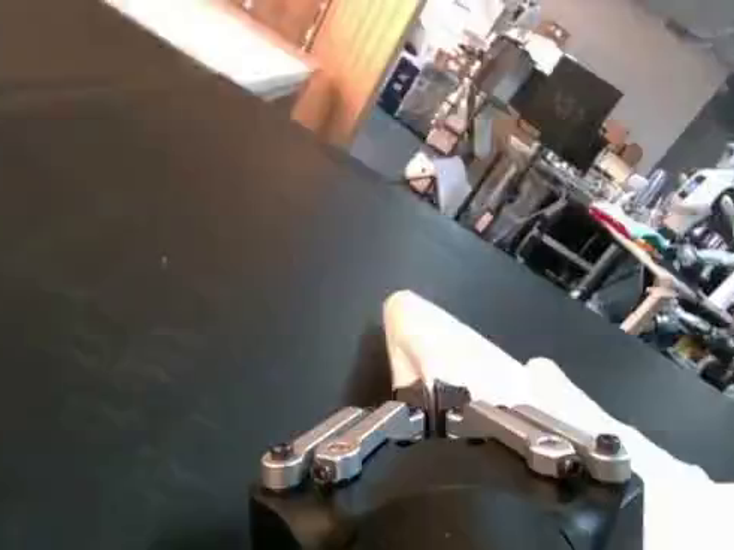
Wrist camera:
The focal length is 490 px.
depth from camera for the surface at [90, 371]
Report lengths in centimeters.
19.0 cm.
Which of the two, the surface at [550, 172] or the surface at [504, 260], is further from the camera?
The surface at [550, 172].
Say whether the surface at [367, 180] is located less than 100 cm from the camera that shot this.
Yes.
